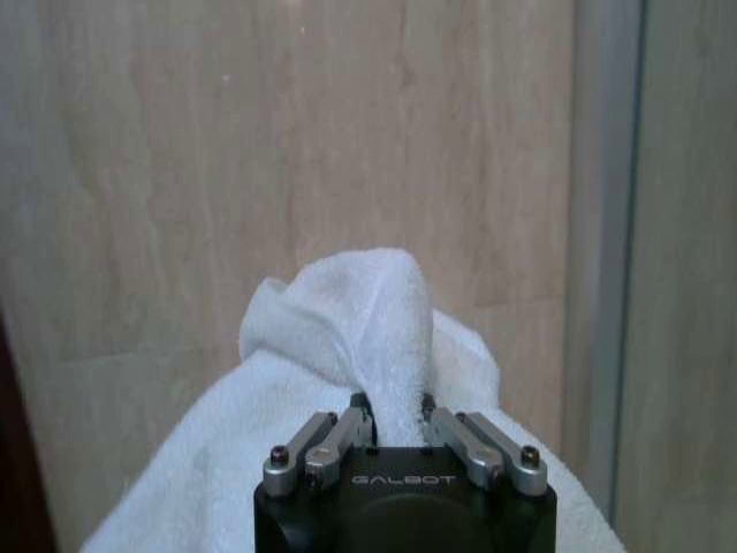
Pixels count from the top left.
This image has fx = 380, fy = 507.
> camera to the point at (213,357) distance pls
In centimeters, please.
It's roughly 33.3 cm from the lens.
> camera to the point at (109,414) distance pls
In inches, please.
Estimated at 13.2 in.
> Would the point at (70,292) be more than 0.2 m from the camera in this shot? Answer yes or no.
Yes.
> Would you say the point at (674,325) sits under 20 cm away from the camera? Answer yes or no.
No.
